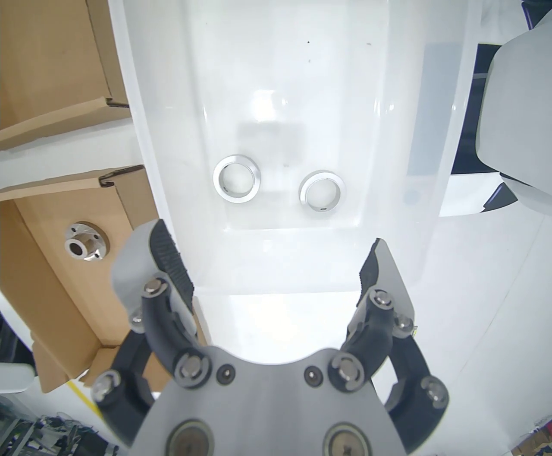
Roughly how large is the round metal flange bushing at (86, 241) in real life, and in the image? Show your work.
True size ≈ 4.9 cm
Edges: (65, 238), (108, 245)
Apparent size = sqrt((108 - 65)^2 + (245 - 238)^2) = 44 px
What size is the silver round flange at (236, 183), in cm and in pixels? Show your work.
True size ≈ 4.9 cm
Edges: (236, 154), (236, 203)
Apparent size = 203 - 154 = 49 px
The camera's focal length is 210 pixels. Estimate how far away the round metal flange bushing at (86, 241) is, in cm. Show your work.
Distance = focal length * true size / apparent size = 210 * 4.9 / 44 = 23.4 cm
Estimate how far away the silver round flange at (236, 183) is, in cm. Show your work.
Distance = focal length * true size / apparent size = 210 * 4.9 / 49 = 21.0 cm
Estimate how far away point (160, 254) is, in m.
0.09
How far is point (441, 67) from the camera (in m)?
0.17
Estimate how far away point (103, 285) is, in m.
0.30
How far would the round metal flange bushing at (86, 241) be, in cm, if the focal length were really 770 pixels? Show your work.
Distance = focal length * true size / apparent size = 770 * 4.9 / 44 = 85.8 cm
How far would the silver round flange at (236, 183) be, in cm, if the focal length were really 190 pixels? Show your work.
Distance = focal length * true size / apparent size = 190 * 4.9 / 49 = 19.0 cm
